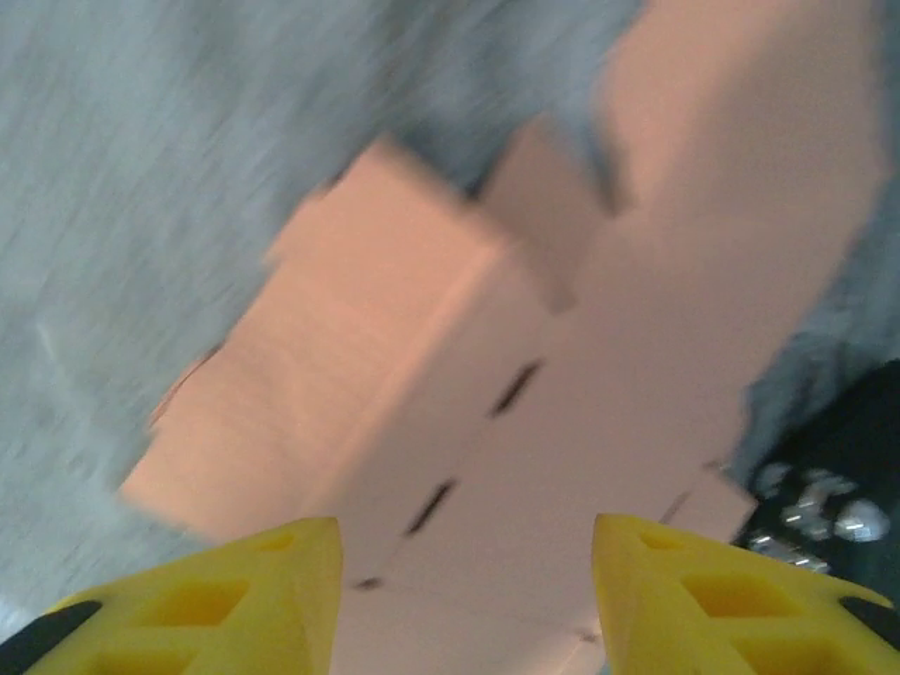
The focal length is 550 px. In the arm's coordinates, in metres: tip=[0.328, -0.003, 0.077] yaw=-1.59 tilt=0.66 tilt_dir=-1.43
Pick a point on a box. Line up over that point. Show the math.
Box: pixel (535, 352)
Spot straight below the gripper: (332, 426)
Gap right in the image ≈ 0.074 m
Gap up in the image ≈ -0.001 m
Image right, in the arm's axes = (cos(yaw), sin(yaw)) = (cos(-1.59), sin(-1.59)) = (-0.019, -1.000)
Image up, in the arm's axes = (-sin(yaw), cos(yaw)) = (1.000, -0.019)
Move = gap right × image right + gap up × image up = 0.074 × (-0.019, -1.000) + (-0.001) × (1.000, -0.019) = (-0.002, -0.074) m
Target = tip + move = (0.328, -0.003) + (-0.002, -0.074) = (0.326, -0.077) m
Distance to move = √((-0.002)² + (-0.074)²) = 0.074 m
Lined up to begin with (within 0.02 m)? 0.074 ≥ 0.02, so no
